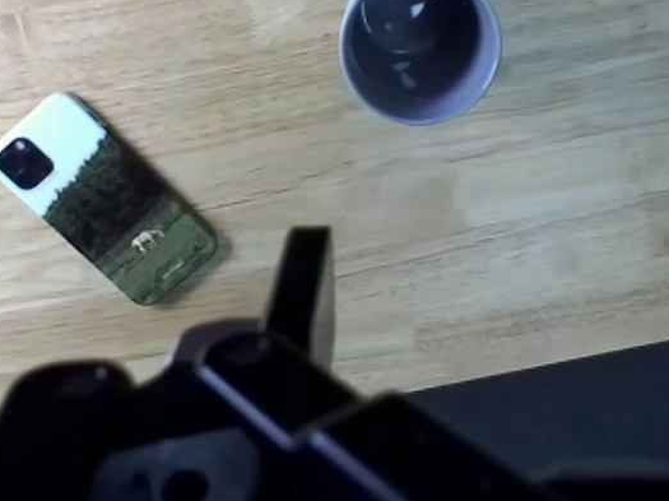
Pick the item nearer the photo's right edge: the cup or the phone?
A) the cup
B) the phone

A) the cup

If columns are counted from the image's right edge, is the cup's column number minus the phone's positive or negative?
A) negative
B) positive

A) negative

